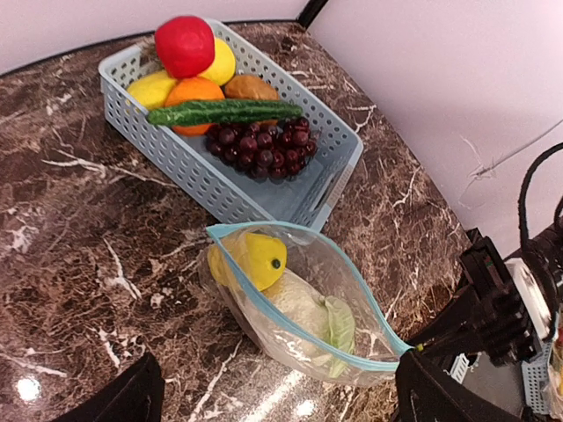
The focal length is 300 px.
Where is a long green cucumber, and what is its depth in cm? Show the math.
Position in the image: (223, 112)
Edge pixels: (223, 99), (224, 123)
Span in pixels = sqrt((224 - 223)**2 + (123 - 99)**2) = 24 px
Actual span ~ 2.6 cm
Distance = focal length * actual span / span in pixels = 300 * 2.6 / 24 = 32.5 cm
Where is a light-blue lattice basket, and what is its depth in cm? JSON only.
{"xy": [189, 167], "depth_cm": 29.5}
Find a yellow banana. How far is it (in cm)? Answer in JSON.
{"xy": [259, 259], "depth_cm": 21.4}
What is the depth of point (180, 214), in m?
0.33
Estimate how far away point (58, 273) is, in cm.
24.0
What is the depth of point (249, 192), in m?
0.38
